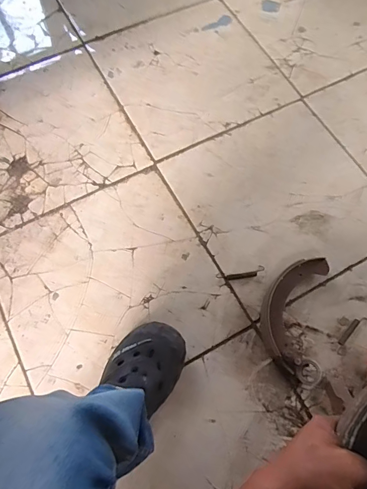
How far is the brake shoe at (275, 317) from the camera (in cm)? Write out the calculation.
Edges: (322, 257), (287, 372)
Real span parallel to the image plane ≈ 22.6 cm
Span in pixels = sqrt((322 - 287)^2 + (372 - 257)^2) = 120 px
Focal length ≈ 380 px
Depth = focal length * real span / span in pixels = 380 * 22.6 / 120 = 71.6 cm
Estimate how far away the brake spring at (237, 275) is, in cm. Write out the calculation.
Edges: (217, 278), (264, 268)
Real span parallel to the image plane ≈ 9.5 cm
Span in pixels = sqrt((264 - 217)^2 + (278 - 268)^2) = 48 px
Depth = focal length * real span / span in pixels = 380 * 9.5 / 48 = 75.2 cm
